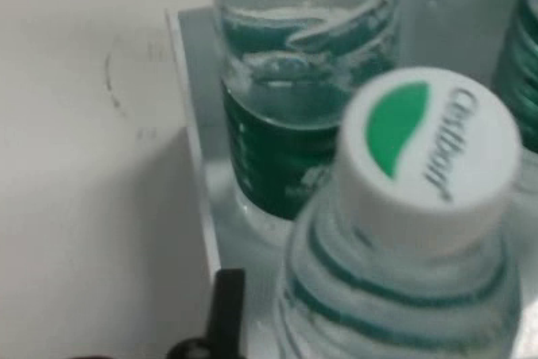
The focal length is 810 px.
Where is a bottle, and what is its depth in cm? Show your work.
Pixel: (398, 302)
Endpoints: (302, 214), (517, 276)
Apparent size = √((517 - 302)² + (276 - 214)²) = 224 px
Physical size ≈ 5.0 cm
Depth = focal length · physical size / apparent size = 810 · 5.0 / 224 = 18.1 cm
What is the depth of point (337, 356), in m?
0.179
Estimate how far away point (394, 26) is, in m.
0.263
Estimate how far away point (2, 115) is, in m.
0.399
